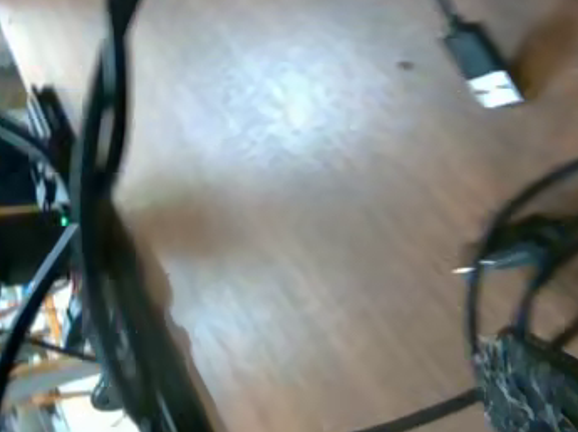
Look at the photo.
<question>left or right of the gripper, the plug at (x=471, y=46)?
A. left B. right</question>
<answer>B</answer>
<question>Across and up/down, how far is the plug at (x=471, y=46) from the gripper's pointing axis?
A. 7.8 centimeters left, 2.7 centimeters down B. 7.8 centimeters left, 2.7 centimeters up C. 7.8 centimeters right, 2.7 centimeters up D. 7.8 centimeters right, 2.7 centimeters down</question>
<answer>C</answer>
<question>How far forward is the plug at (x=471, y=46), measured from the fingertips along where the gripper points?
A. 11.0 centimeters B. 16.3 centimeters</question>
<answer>A</answer>
